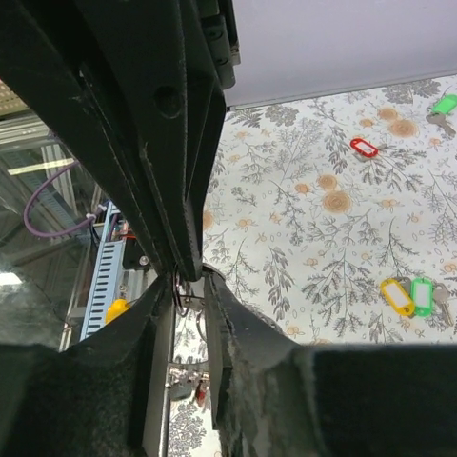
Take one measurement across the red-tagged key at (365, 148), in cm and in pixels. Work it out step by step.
True size ≈ 4.4 cm
Endpoints: (352, 140), (375, 155)
Size in the image = sqrt((375 - 352)^2 + (155 - 140)^2) = 27 px
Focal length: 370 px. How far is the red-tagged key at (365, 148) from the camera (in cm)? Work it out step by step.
Distance from the camera = focal length * true size / size in the image = 370 * 4.4 / 27 = 60.3 cm
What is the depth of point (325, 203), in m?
0.544
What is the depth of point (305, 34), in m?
0.657
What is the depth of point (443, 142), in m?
0.556
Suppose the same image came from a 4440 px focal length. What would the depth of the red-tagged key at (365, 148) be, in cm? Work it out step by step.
Distance from the camera = focal length * true size / size in the image = 4440 * 4.4 / 27 = 723.6 cm
